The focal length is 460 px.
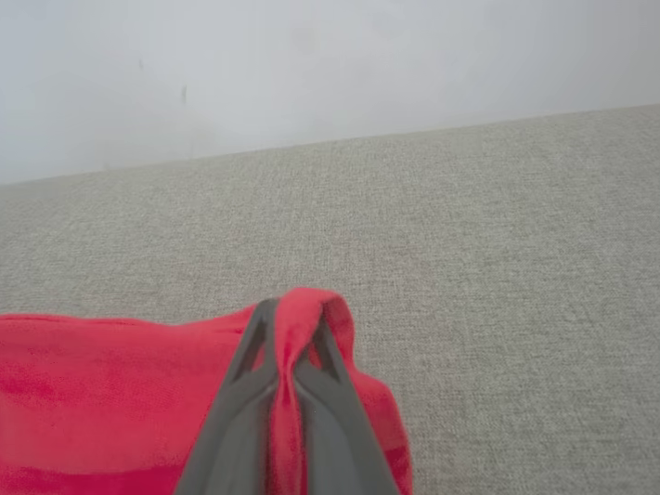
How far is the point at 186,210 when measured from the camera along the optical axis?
272 millimetres

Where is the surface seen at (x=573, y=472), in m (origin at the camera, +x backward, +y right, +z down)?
(-0.128, 0.072, 0.066)

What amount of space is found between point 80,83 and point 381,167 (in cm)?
36.1

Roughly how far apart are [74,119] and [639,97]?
1.876ft

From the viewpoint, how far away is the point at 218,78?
46.3cm

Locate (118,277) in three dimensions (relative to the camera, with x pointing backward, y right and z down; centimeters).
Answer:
(-22.4, -10.8, 1.5)

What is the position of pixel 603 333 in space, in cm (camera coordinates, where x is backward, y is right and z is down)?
(-16.5, 9.9, 3.1)

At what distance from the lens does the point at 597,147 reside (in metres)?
0.276

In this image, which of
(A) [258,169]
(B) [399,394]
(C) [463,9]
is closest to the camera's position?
(B) [399,394]

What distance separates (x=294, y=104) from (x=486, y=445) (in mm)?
404

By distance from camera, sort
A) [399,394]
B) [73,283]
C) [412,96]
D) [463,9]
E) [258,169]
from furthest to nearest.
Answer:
[412,96]
[463,9]
[258,169]
[73,283]
[399,394]

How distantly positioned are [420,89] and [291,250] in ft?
0.988

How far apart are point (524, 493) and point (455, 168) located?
18.9 centimetres

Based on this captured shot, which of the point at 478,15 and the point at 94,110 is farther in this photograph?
the point at 94,110

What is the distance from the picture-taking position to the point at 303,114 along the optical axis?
1.578 feet

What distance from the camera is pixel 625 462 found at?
0.128 m

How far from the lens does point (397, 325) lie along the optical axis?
0.177 meters

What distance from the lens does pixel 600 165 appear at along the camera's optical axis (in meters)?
0.257

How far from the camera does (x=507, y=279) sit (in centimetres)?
19.1

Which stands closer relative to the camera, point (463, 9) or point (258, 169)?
point (258, 169)

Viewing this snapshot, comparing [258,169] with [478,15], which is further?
[478,15]

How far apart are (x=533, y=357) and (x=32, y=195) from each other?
14.01 inches

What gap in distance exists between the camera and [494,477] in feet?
0.422
